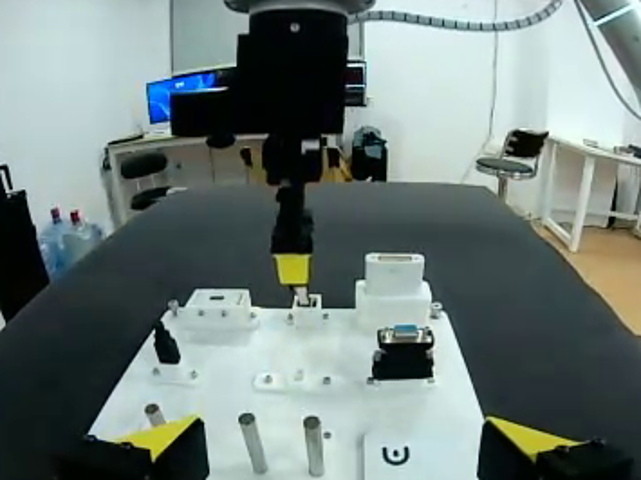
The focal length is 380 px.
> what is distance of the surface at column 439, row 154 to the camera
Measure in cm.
approximately 290 centimeters
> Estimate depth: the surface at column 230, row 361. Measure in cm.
approximately 27 centimeters
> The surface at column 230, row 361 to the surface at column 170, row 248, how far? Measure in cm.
approximately 29 centimeters
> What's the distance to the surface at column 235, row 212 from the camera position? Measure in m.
approximately 0.64 meters
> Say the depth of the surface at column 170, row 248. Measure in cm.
approximately 50 centimeters
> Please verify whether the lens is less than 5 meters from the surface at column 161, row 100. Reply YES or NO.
YES
